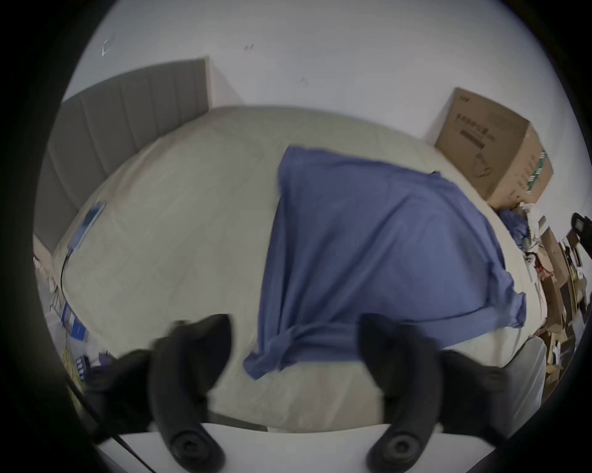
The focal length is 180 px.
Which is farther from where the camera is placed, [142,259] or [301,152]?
[301,152]

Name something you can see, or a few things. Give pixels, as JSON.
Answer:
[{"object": "phone", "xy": [89, 221]}]

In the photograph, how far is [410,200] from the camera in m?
0.335

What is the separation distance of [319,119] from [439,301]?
778 millimetres

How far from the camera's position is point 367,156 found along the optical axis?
1.463ft

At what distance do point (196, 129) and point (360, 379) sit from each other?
81.5cm

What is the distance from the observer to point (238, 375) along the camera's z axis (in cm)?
12.9

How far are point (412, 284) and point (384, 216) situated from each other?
13.1cm

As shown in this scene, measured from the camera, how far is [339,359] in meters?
0.146

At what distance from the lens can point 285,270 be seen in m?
0.207

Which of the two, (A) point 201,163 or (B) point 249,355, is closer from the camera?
(B) point 249,355

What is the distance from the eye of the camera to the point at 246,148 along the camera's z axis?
0.407 meters

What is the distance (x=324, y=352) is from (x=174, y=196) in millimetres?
349

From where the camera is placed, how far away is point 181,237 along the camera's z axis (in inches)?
8.73

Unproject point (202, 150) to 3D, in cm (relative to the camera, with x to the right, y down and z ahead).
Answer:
(-25.9, -24.0, 39.8)

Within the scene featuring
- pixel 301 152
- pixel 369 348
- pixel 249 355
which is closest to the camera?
pixel 369 348

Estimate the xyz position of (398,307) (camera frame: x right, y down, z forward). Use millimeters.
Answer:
(130, 89, 188)

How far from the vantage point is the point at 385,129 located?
29.36 inches
